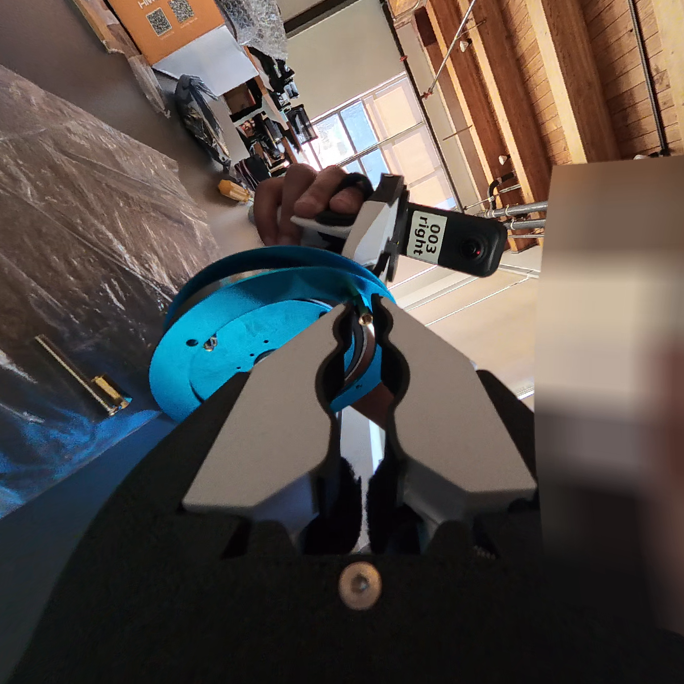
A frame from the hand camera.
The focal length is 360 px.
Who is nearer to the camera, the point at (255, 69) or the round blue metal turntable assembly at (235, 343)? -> round blue metal turntable assembly at (235, 343)
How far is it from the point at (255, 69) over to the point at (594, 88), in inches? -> 152.2
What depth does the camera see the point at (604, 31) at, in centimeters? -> 276.4
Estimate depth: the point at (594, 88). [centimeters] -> 301.0
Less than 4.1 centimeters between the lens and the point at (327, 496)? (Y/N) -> N
